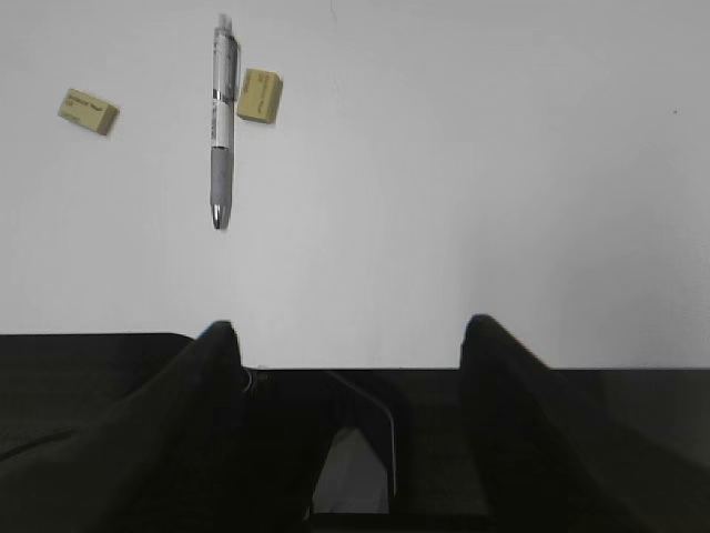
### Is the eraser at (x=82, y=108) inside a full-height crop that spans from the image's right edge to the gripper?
no

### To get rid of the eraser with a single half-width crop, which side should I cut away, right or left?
left

